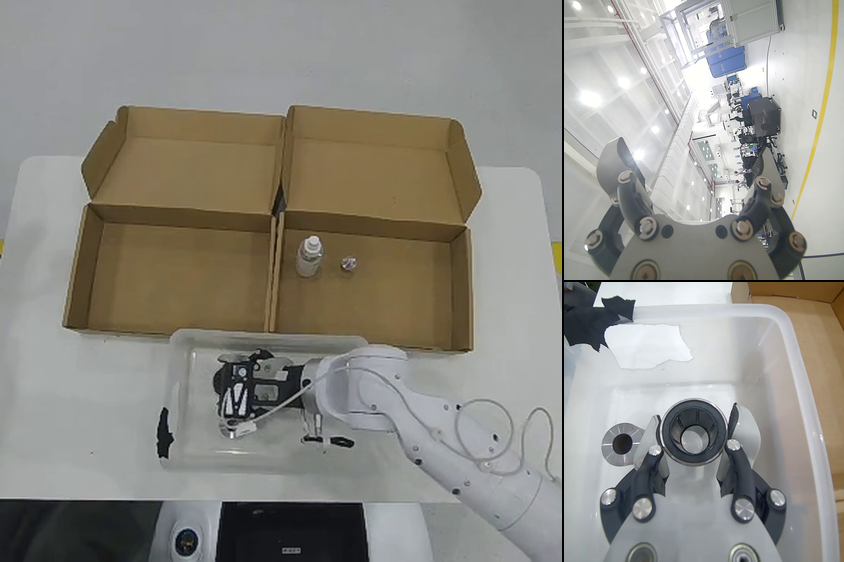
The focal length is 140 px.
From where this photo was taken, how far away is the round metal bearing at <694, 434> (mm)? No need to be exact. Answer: About 169 mm.
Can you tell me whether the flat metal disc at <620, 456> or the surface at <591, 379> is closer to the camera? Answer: The flat metal disc at <620, 456>.
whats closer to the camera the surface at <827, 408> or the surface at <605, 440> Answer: The surface at <605, 440>.
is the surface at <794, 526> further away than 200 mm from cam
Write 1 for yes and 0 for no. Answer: 0
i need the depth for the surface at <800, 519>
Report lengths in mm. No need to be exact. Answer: About 81 mm.
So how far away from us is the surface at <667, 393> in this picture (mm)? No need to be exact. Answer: About 183 mm.
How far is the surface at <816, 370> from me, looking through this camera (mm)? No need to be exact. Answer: About 196 mm.
